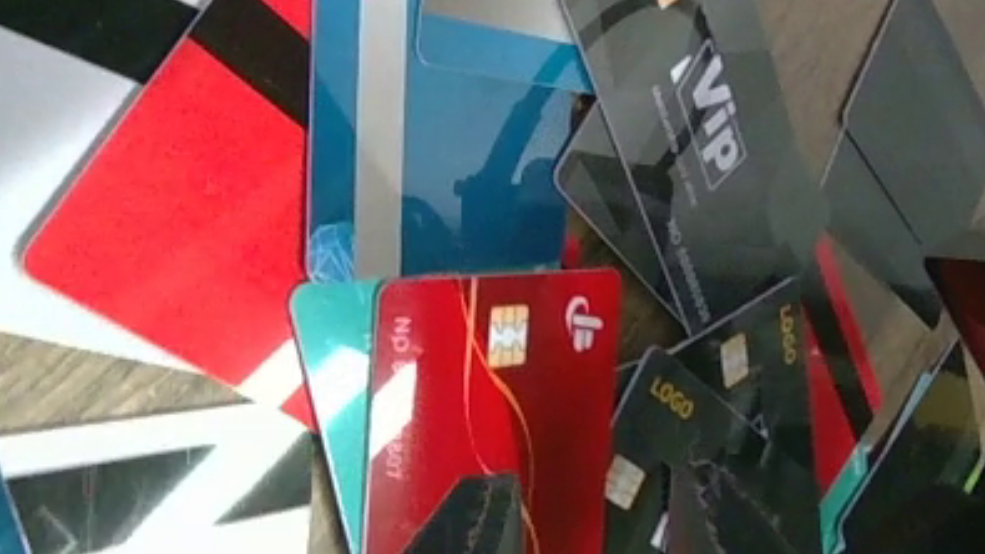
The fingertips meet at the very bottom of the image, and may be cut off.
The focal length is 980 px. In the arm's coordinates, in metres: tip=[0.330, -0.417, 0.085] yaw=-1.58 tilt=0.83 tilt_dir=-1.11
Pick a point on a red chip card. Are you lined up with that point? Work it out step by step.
Red chip card: at (509, 440)
Going straight down, the gripper lands at: (263, 374)
Offset right in the picture ~ 0.046 m
Offset up in the picture ~ -0.022 m
Picture right, in the arm's axes = (cos(yaw), sin(yaw)) = (cos(-1.58), sin(-1.58)) = (-0.009, -1.000)
Picture up, in the arm's axes = (-sin(yaw), cos(yaw)) = (1.000, -0.009)
Move = offset right * picture right + offset up * picture up = 0.046 * (-0.009, -1.000) + (-0.022) * (1.000, -0.009) = (-0.022, -0.046) m
New position = tip + move = (0.330, -0.417) + (-0.022, -0.046) = (0.308, -0.463) m
Length of the move = sqrt((-0.022)**2 + (-0.046)**2) = 0.051 m
Lined up (within 0.02 m)? 0.051 >= 0.02, so no
